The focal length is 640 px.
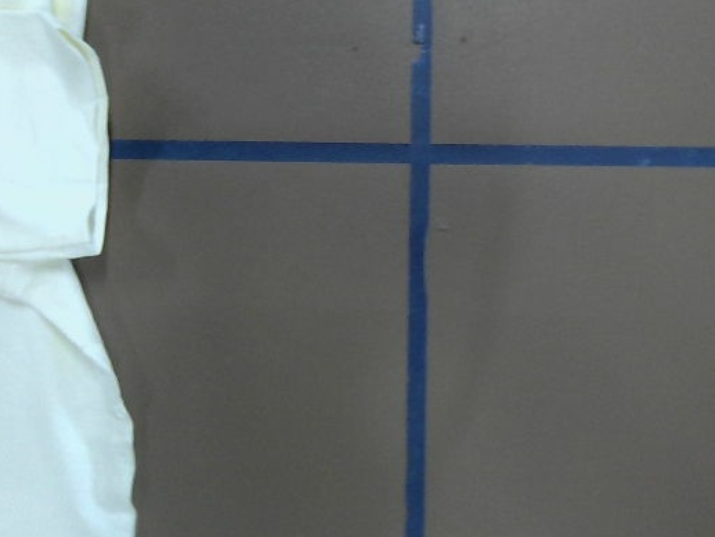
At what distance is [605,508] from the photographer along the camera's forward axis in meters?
0.320

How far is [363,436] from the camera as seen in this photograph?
32.3 cm

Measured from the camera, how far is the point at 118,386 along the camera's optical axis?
325 millimetres

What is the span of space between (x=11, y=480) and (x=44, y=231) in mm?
126

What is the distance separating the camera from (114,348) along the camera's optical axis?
327 millimetres

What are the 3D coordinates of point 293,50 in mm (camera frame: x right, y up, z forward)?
(-32, 110, 321)

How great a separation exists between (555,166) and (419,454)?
0.160 meters

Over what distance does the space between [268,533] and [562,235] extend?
0.690 feet

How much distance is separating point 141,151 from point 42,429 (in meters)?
0.148

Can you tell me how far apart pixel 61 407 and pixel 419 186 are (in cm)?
21.1

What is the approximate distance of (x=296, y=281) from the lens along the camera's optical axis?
0.323 m

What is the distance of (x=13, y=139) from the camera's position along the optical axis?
32.1 cm

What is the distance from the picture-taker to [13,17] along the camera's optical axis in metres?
0.325

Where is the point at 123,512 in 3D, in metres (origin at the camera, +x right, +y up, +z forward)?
(-0.117, -0.123, 0.325)

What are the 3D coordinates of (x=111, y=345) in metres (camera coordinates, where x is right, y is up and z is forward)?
(-0.125, -0.039, 0.327)

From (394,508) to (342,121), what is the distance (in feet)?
0.645

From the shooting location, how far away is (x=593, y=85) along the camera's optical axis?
31.6 centimetres

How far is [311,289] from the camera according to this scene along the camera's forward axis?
1.059ft
